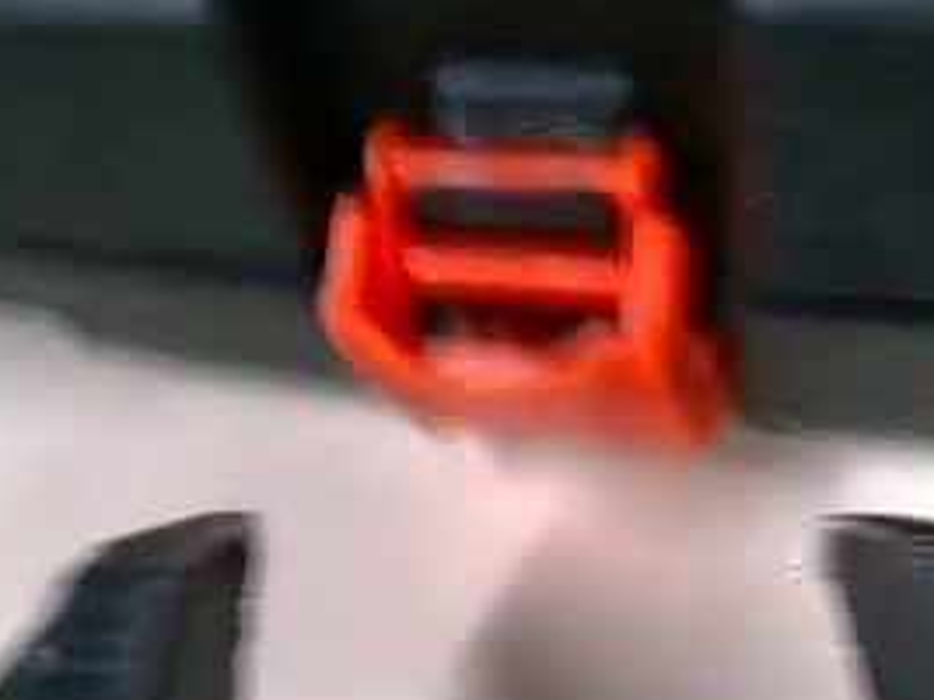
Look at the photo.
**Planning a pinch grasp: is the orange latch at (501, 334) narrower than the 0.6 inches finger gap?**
no

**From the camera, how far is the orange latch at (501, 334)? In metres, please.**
approximately 0.120 metres

